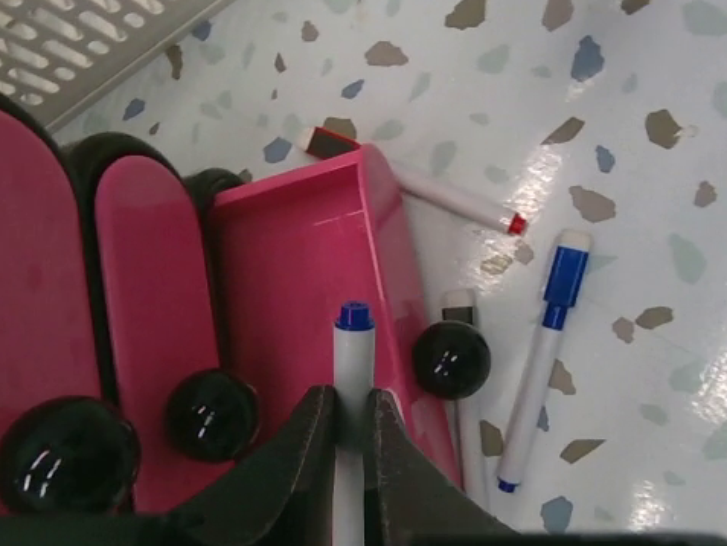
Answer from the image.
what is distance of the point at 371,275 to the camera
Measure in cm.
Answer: That's 26.0 cm.
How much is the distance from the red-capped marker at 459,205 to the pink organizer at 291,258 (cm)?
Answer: Somewhere around 7.9 cm.
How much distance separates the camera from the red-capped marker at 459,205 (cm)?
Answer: Roughly 25.6 cm from the viewpoint.
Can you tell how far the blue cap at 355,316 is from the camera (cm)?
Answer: Roughly 13.7 cm.
